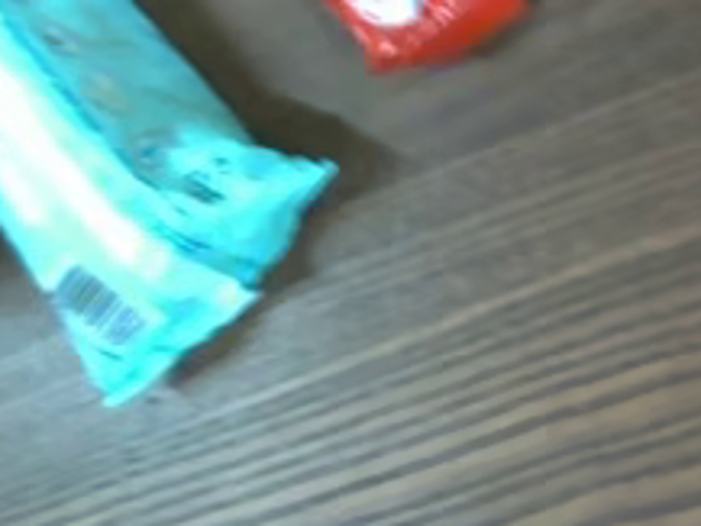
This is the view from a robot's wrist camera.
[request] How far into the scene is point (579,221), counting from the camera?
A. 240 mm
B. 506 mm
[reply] A. 240 mm
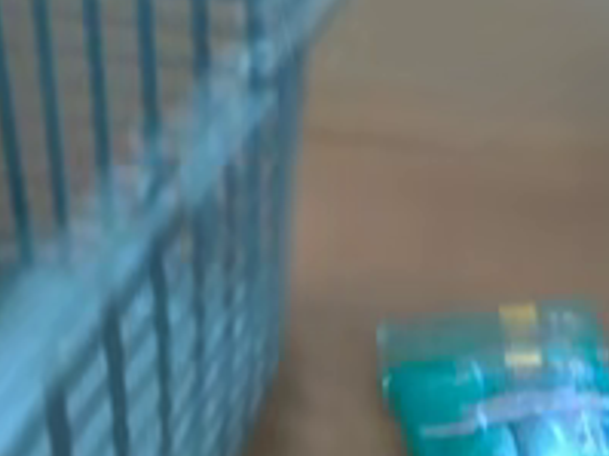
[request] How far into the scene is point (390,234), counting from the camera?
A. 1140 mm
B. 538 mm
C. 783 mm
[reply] C. 783 mm
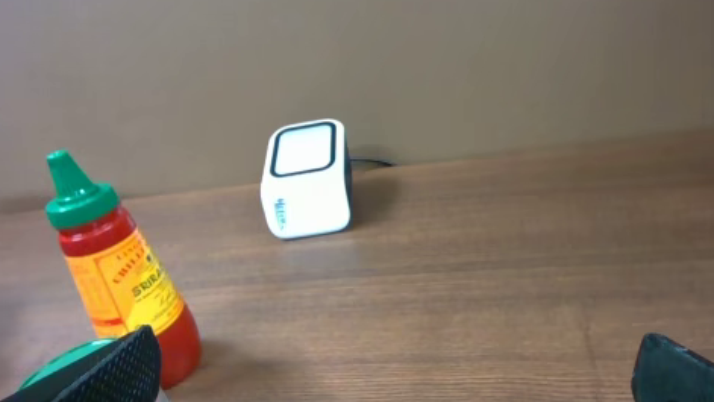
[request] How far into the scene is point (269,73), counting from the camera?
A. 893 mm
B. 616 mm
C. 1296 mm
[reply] B. 616 mm
